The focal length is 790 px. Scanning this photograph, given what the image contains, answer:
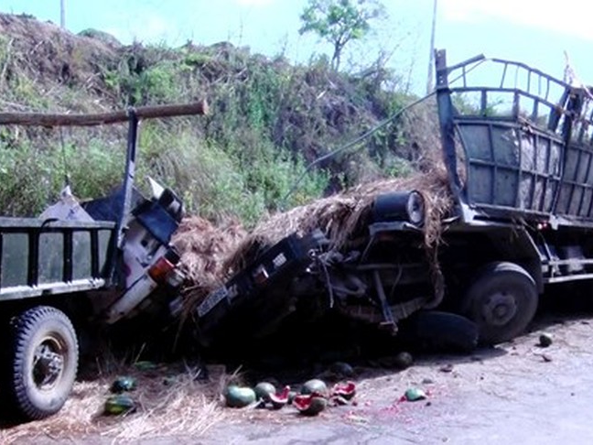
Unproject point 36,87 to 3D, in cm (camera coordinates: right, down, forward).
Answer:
(-436, -226, 1308)

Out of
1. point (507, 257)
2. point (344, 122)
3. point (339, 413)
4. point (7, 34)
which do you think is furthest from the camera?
point (344, 122)

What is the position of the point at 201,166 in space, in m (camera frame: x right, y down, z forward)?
(-1.43, -0.85, 11.89)

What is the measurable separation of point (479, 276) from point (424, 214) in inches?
46.6

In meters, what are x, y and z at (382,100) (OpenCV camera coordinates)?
(2.17, -3.10, 20.12)

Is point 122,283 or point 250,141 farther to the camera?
point 250,141

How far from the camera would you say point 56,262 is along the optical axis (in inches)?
233

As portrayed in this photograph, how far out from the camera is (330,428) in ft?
18.2

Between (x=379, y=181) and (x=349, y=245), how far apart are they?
126 cm

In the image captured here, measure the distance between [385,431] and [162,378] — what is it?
2.30 metres

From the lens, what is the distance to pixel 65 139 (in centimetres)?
1157

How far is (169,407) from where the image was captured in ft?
19.5

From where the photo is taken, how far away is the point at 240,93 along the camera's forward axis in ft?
54.4

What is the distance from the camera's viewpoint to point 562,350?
8.60m

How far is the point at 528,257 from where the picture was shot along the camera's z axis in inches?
348

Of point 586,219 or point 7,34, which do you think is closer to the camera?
point 586,219

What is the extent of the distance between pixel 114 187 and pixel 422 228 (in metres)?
4.65

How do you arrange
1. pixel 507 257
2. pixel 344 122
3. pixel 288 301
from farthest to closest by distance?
1. pixel 344 122
2. pixel 507 257
3. pixel 288 301

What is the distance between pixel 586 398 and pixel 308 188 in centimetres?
871

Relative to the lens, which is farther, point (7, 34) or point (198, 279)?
point (7, 34)

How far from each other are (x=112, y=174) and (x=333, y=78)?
9990 millimetres

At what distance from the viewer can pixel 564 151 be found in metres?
9.48

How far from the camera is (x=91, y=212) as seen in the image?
726 cm
